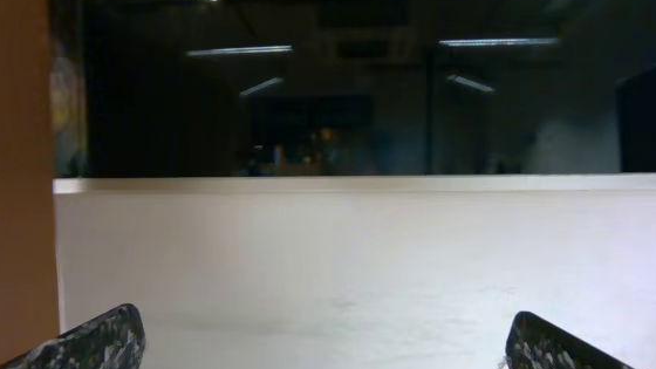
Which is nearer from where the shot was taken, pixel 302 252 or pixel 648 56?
pixel 302 252

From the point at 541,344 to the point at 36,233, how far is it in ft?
2.548

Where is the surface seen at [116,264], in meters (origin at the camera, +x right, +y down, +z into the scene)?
(-0.383, 0.145, 0.687)

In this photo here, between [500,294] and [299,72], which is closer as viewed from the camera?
[500,294]

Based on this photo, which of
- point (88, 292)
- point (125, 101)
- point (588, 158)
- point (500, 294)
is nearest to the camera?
point (500, 294)

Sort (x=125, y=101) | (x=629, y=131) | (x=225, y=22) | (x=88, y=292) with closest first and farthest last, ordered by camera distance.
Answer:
(x=88, y=292)
(x=125, y=101)
(x=629, y=131)
(x=225, y=22)

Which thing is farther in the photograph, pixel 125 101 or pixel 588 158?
pixel 588 158

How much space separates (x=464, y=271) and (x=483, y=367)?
0.167m

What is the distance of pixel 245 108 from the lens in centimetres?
132.8

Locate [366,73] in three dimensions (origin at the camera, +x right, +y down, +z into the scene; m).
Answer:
(0.144, -0.417, 1.435)

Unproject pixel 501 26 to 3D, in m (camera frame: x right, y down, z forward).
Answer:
(0.648, -0.588, 1.411)

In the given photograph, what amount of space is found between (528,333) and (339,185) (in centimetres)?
56.2

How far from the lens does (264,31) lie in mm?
1476

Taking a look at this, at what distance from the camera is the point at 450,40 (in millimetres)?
1429

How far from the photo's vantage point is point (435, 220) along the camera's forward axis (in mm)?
631

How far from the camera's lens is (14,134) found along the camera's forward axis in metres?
0.602

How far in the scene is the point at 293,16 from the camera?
57.56 inches

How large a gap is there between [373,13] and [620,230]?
1148mm

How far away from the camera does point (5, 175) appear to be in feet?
1.917

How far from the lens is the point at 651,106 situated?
1139 mm

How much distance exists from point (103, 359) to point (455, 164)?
1417mm

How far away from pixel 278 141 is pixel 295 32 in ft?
1.465

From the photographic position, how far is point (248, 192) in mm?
663
